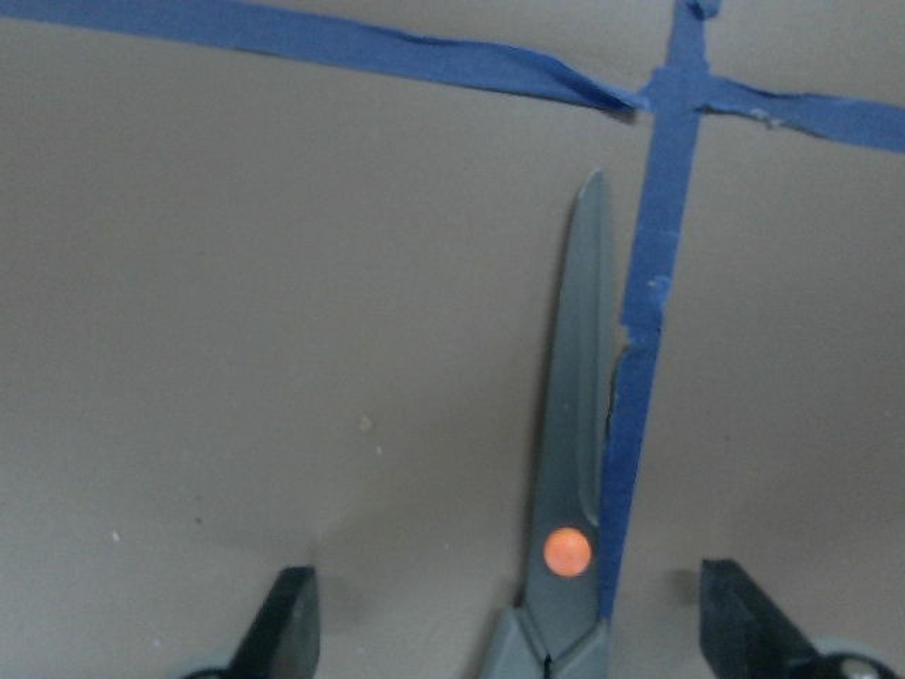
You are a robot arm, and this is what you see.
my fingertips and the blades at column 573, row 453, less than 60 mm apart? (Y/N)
Y
